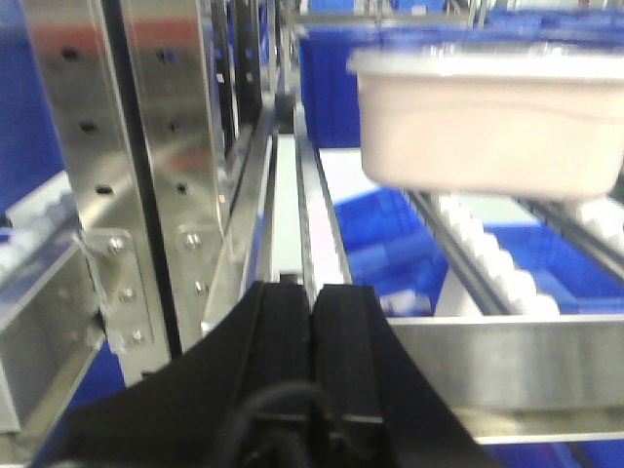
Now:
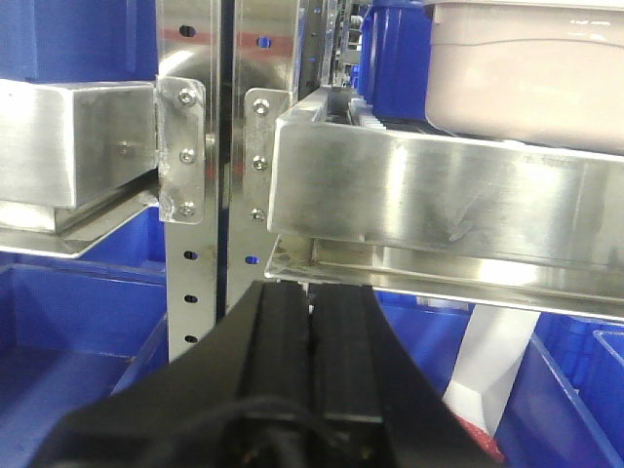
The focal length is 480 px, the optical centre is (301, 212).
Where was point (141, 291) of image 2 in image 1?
hidden
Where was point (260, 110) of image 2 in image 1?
[193, 248]
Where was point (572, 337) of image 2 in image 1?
hidden
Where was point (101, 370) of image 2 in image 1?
hidden
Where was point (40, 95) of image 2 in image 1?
out of view
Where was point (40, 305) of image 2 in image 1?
hidden
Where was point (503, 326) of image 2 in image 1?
hidden
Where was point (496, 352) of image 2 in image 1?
hidden
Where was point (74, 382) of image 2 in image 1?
hidden
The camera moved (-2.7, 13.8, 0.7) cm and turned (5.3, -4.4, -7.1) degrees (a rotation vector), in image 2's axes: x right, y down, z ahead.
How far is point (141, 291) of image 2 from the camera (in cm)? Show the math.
Match in image 1: hidden, so can't triangulate
Estimated depth ≈ 93.3 cm
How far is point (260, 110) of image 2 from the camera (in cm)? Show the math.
Match in image 1: (193, 248)
Lens distortion: small
Corrected for the turn = (193, 248) rotated by (-5.3, 4.4, 7.1) degrees = (224, 281)
Parallax in y = 281 - 110 = 171 px
Pixels from centre = 281 - 212 = 69 px
Depth = (focal length · move down - pixels from centre · move ahead) / parallax = (480 · 13.8 - 69 · 0.7) / 171 = (6624 - 48.3) / 171 = 6575.7 / 171 = 38.5 cm
